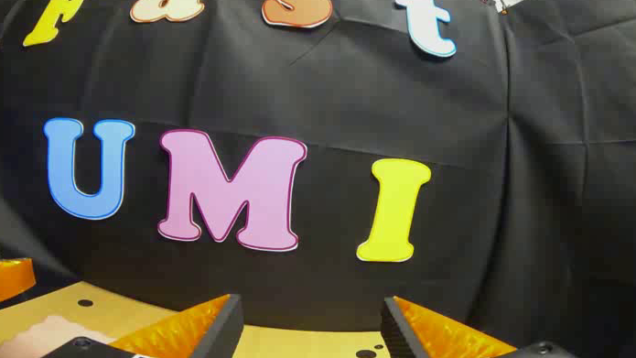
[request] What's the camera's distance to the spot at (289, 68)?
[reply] 70.5 centimeters
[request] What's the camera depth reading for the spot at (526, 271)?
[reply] 68.2 centimeters
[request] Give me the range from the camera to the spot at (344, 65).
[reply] 72.1 centimeters
